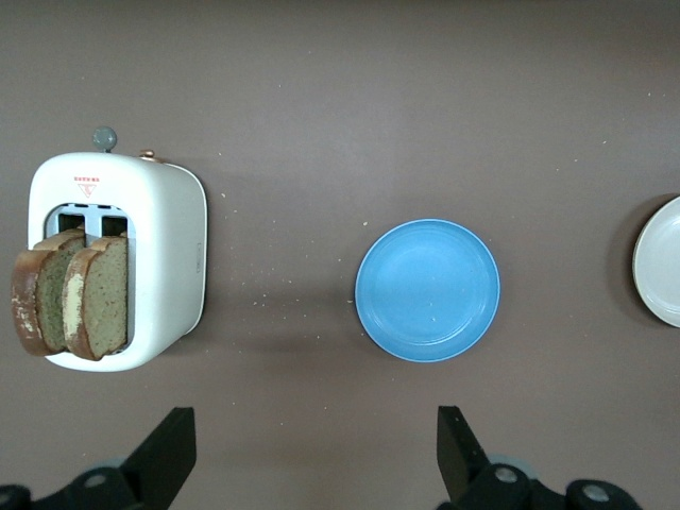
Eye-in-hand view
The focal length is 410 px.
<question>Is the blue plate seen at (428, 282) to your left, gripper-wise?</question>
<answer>No.</answer>
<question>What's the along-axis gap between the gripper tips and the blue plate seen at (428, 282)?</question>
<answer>41.2 cm.</answer>
